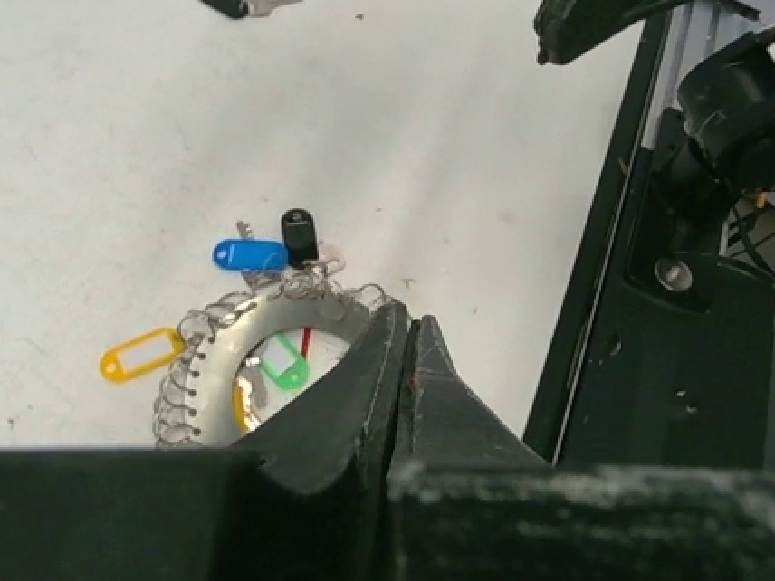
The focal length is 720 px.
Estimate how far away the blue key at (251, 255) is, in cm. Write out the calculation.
Actual size ≈ 4.7 cm
Edges: (214, 255), (287, 255)
Size in the image = 287 - 214 = 73 px
Distance = focal length · actual size / size in the image = 720 · 4.7 / 73 = 46.4 cm
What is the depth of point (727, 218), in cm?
57.5
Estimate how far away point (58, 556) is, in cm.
3.1
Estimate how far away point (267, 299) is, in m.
0.456
